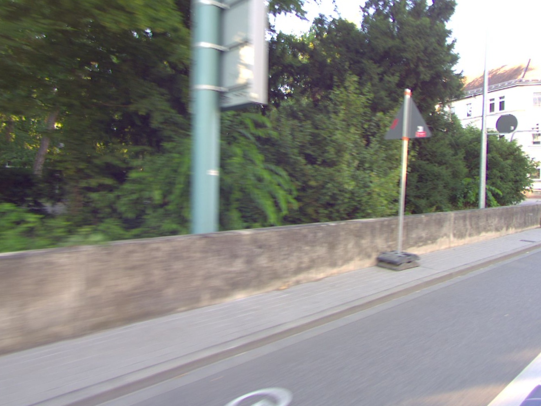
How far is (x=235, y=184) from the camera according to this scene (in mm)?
7144

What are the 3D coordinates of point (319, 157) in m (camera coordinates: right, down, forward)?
(1.00, -0.91, 8.45)

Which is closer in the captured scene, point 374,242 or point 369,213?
point 374,242

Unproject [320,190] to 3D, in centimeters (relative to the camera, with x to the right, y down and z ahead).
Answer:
(99, -26, 837)

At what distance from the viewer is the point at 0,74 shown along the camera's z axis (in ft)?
23.4

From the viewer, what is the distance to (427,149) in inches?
509

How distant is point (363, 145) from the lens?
9881mm

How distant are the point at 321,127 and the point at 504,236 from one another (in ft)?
22.5

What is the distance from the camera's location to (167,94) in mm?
7630

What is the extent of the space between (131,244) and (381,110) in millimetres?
6296

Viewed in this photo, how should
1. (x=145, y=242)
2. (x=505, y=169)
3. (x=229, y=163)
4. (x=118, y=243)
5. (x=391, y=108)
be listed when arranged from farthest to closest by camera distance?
(x=505, y=169) → (x=391, y=108) → (x=229, y=163) → (x=145, y=242) → (x=118, y=243)

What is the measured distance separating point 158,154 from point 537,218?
13668mm

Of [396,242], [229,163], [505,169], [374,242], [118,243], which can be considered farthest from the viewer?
[505,169]

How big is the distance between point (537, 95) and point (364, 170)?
46.8 m

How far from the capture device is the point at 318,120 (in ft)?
29.0

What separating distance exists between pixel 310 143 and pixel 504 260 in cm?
479

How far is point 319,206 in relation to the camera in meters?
8.49

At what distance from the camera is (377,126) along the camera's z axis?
9835mm

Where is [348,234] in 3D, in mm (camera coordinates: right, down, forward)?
(1225, 466, 6662)

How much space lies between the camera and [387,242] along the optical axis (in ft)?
24.9

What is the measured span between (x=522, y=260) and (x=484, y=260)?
1.19 meters

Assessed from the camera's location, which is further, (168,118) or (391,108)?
(391,108)

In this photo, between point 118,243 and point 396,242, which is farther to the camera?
point 396,242
